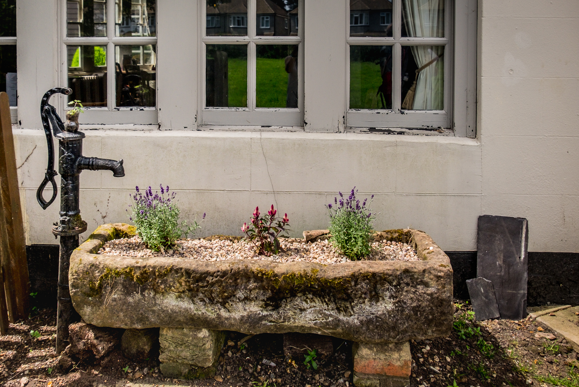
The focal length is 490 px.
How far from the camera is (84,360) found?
3.04 metres

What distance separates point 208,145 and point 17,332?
1.95m

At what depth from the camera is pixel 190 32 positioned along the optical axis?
3859mm

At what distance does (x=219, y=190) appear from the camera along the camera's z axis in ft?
12.7

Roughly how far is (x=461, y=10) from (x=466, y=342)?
2.55 meters

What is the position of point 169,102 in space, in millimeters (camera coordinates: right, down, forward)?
(-970, -732, 3908)

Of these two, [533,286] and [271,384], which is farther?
[533,286]

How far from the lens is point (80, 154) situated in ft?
10.4

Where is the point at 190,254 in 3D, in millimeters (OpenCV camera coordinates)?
(-673, 416, 3292)

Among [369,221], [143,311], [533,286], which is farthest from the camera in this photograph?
[533,286]

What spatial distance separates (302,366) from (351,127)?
195cm

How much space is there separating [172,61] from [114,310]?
202 cm

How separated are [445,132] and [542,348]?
1.76 meters

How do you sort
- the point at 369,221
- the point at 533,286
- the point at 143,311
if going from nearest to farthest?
the point at 143,311 < the point at 369,221 < the point at 533,286

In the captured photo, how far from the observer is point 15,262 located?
326 centimetres

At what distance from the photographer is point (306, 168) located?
3.87 m

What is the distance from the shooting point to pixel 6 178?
3.24 metres

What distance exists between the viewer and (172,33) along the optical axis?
12.7ft

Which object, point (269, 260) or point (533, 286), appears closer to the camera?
point (269, 260)

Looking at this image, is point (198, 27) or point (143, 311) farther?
point (198, 27)

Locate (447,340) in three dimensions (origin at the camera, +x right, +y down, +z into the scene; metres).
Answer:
(1.11, 1.03, 3.44)

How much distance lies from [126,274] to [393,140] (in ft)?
7.36

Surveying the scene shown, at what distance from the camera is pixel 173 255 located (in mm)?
3263
